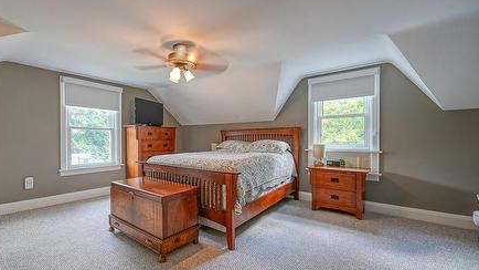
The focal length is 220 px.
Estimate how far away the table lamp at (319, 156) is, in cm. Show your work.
Opposite edges: (319, 143), (318, 165)
Physical size ≈ 35.5 cm
Apparent size = sqrt((319 - 318)^2 + (165 - 143)^2) = 22 px
Depth = focal length * physical size / apparent size = 220 * 35.5 / 22 = 355.0 cm
